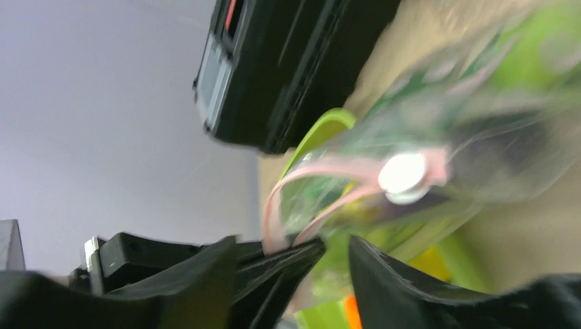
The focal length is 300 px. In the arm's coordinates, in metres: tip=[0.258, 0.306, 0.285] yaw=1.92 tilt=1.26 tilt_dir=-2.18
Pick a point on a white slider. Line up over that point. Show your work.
White slider: pixel (402, 174)
Going straight down, the gripper lands at: (537, 226)
Offset right in the picture: about 0.053 m (measured parallel to the ground, though from here the point appears left of the landing spot)
Offset up in the picture: about 0.028 m
Picture right, in the arm's axes = (cos(yaw), sin(yaw)) = (cos(1.92), sin(1.92)) = (-0.342, 0.940)
Picture up, in the arm's axes = (-sin(yaw), cos(yaw)) = (-0.940, -0.342)
Move = offset right * picture right + offset up * picture up = 0.053 * (-0.342, 0.940) + 0.028 * (-0.940, -0.342) = (-0.044, 0.040) m
Target = tip + move = (0.258, 0.306) + (-0.044, 0.040) = (0.214, 0.346) m
Length of the move = sqrt((-0.044)^2 + 0.040^2) = 0.059 m
Lined up to begin with (within 0.02 m)? 0.059 >= 0.02, so no
